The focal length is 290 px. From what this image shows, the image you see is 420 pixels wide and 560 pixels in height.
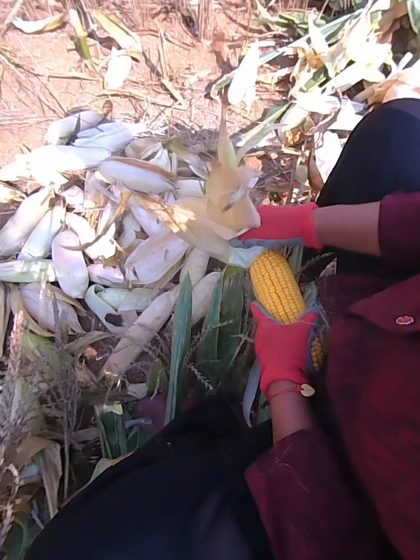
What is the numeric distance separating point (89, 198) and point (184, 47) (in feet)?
2.954

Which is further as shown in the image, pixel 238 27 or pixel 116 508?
pixel 238 27

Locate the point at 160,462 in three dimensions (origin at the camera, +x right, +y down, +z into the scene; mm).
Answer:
(-53, 194, 313)

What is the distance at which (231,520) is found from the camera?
0.272 metres

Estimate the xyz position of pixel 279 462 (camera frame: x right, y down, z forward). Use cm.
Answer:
(6.7, 17.4, 28.1)

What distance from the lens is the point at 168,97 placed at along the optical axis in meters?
1.112

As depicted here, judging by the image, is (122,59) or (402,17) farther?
(122,59)

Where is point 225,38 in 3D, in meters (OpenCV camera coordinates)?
(0.068, -1.043, 1.240)

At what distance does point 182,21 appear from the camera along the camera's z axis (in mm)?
1314

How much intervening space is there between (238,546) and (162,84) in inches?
52.85

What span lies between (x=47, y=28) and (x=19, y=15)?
13.9cm

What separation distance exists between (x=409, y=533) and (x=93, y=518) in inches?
9.04

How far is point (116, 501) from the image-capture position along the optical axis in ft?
0.852

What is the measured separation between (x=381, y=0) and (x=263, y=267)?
1.149m

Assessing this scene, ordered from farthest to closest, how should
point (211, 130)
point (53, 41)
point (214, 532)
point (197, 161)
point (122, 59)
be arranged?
1. point (53, 41)
2. point (122, 59)
3. point (211, 130)
4. point (197, 161)
5. point (214, 532)

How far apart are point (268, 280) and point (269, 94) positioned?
0.977 m

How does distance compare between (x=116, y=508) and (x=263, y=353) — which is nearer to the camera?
(x=116, y=508)

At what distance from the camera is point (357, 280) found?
0.413 metres

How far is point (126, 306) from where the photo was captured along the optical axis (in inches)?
27.56

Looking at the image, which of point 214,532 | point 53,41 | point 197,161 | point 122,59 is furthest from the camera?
point 53,41

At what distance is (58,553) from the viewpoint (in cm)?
22.4

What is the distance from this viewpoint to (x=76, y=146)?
0.894 meters

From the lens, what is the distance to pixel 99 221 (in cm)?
78.7
